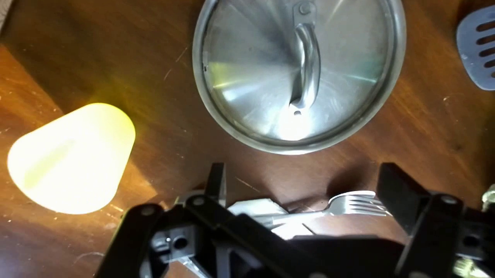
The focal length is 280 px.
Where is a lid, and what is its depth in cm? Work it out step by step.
Pixel: (298, 59)
Endpoints: (195, 76), (397, 76)
Span in the image = 397 - 195 = 202 px
Physical span: about 19.1 cm
Depth = focal length * physical span / span in the image = 280 * 19.1 / 202 = 26.5 cm
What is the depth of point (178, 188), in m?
0.332
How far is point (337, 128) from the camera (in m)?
0.301
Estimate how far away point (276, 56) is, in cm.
26.3
